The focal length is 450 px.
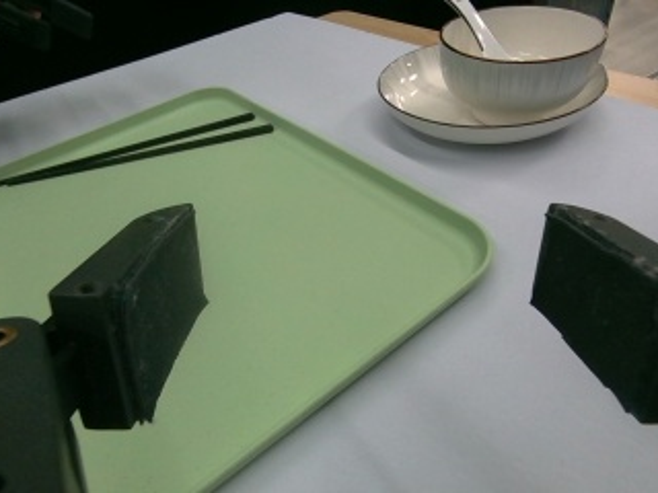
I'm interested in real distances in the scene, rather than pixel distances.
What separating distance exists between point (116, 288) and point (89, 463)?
173 mm

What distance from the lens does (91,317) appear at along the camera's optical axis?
0.068 m

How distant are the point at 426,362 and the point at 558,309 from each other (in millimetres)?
119

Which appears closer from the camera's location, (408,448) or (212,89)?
(408,448)

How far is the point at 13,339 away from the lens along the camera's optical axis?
66 millimetres

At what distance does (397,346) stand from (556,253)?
13.1 centimetres

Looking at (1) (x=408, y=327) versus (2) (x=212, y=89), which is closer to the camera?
(1) (x=408, y=327)

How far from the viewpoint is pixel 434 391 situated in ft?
0.654

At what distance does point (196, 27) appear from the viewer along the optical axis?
2.588ft

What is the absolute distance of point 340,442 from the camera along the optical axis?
18.9 centimetres

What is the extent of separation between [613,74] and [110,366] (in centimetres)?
52.0

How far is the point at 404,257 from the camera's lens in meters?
0.262

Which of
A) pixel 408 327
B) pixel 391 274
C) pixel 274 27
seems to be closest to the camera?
pixel 408 327

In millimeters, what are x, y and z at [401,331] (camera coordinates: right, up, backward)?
(35, -41, -212)

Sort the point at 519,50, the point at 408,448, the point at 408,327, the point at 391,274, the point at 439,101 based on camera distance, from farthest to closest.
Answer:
the point at 439,101
the point at 519,50
the point at 391,274
the point at 408,327
the point at 408,448

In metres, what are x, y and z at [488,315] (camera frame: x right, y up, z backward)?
(0.082, -0.035, -0.226)

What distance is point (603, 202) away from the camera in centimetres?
27.6

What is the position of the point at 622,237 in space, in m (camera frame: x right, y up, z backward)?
(0.058, 0.002, -0.086)

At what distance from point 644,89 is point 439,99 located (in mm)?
200

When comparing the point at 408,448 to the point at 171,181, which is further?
the point at 171,181

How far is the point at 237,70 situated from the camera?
0.543 meters

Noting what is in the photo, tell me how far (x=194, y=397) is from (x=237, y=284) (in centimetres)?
7.2

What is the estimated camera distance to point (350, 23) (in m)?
0.687
